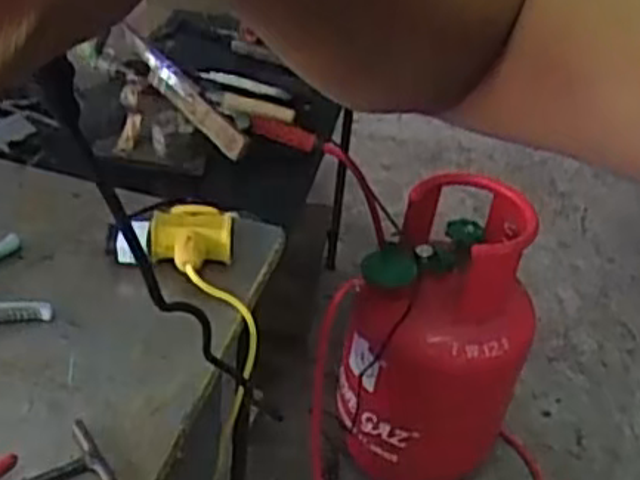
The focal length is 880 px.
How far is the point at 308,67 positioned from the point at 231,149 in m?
0.954

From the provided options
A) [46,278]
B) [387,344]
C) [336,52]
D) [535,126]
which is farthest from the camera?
[387,344]

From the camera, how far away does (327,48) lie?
320mm

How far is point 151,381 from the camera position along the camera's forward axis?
2.529 ft

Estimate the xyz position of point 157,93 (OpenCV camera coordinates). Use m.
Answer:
(-0.249, -0.224, 1.329)

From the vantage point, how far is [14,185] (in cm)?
95.0

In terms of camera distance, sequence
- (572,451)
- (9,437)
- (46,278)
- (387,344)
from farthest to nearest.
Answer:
(572,451)
(387,344)
(46,278)
(9,437)

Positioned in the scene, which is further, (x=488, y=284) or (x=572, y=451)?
(x=572, y=451)

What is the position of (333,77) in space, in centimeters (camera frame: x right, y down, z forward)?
(0.5, -6.5, 35.3)

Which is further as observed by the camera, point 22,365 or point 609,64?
point 22,365

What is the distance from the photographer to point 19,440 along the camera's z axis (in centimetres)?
71.6

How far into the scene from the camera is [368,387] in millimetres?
1484

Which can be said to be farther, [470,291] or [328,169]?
[328,169]

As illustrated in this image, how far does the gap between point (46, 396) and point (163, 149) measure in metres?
0.571

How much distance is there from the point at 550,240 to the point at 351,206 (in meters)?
0.588

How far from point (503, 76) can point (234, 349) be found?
54.1 centimetres

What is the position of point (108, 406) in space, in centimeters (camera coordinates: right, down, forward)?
(-18.0, 14.3, 74.2)

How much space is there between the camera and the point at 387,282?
4.615ft

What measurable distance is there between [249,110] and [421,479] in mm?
742

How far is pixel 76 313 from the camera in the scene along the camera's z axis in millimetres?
863

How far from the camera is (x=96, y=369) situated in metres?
0.774

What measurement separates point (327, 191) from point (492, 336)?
67.8 centimetres

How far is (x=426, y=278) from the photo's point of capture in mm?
1424
